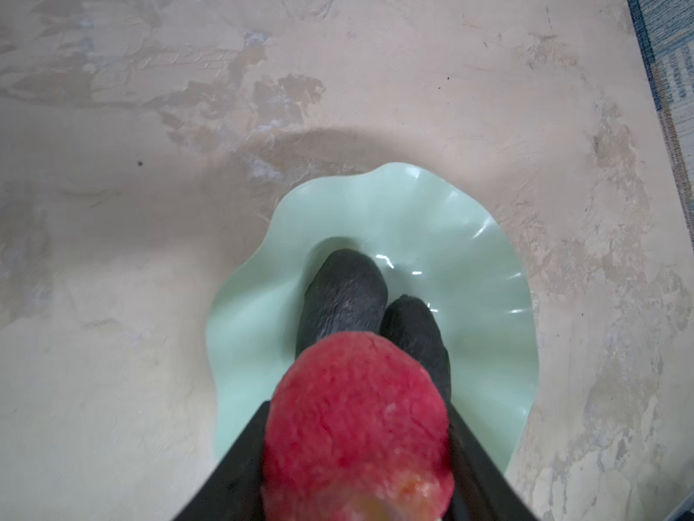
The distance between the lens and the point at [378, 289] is 19.7 cm.
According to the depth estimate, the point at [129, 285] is 20.2 cm from the camera.
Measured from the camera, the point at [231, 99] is 22.7 cm away.
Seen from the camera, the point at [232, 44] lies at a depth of 23.0 cm.
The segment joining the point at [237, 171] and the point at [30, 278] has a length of 14.0 cm.
